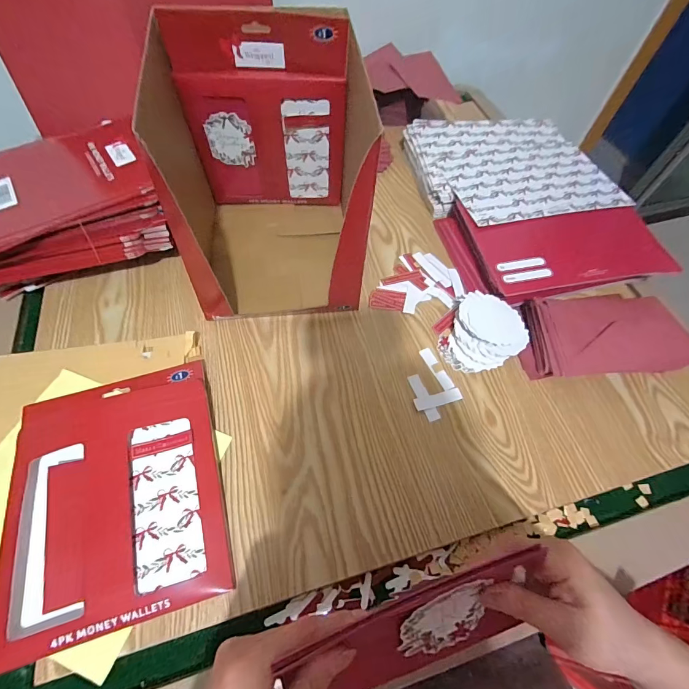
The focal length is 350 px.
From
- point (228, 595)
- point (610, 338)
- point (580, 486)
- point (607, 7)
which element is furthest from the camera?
point (607, 7)

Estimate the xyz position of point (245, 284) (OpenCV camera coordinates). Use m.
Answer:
(-0.132, -0.080, 0.475)

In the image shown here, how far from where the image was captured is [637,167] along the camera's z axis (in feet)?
5.00

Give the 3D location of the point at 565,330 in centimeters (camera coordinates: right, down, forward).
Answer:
(26.0, -1.6, 41.6)

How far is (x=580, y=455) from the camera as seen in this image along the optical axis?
15.18 inches

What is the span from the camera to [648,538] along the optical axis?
50.5 cm

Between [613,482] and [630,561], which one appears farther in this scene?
[630,561]

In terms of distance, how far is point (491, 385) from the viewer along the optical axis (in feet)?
1.40

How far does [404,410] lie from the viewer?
1.331 feet

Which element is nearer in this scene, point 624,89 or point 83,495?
point 83,495

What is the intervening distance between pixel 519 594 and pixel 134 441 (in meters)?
0.35

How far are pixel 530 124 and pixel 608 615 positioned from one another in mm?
679

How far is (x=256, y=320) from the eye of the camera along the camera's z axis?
455mm

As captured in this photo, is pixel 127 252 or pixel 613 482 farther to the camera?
pixel 127 252

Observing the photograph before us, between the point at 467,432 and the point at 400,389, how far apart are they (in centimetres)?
8.8

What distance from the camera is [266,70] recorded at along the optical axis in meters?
0.39

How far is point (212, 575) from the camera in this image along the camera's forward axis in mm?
311

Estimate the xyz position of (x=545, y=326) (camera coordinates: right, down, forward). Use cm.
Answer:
(24.1, -2.1, 42.4)

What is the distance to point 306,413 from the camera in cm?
40.0

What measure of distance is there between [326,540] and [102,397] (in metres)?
0.29

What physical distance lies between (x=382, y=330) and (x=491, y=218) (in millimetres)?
216

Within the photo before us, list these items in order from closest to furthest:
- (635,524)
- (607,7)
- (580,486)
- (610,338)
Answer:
(580,486) → (610,338) → (635,524) → (607,7)

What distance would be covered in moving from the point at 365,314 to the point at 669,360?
376 millimetres
